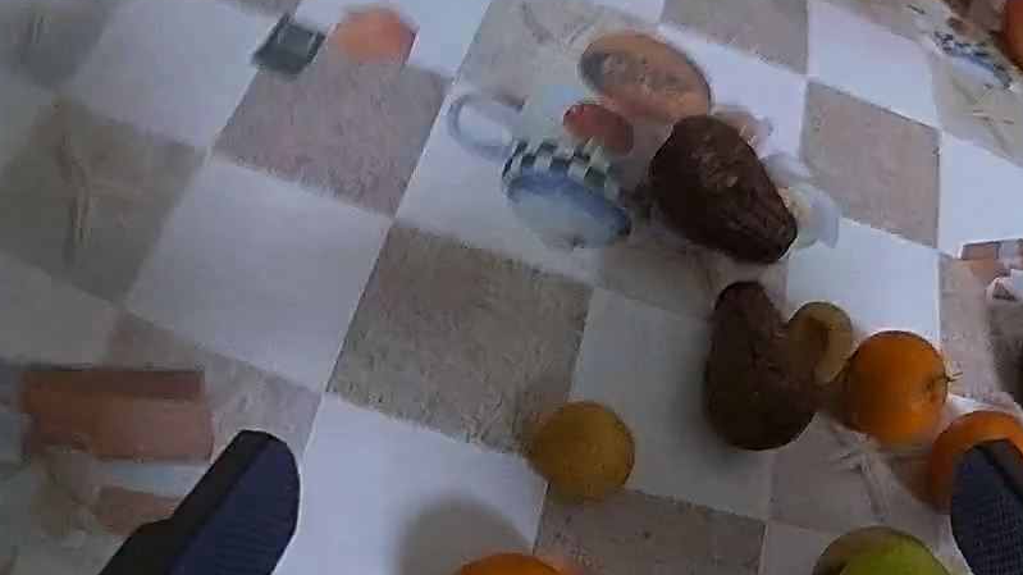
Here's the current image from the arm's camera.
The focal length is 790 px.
| the small yellow fruit at pixel (579, 447) depth estimate | 7.7 inches |
| dist the orange at pixel (893, 389) to the small yellow fruit at pixel (579, 447) | 3.9 inches |
| the small yellow fruit at pixel (579, 447) breadth | 1.0 inches |
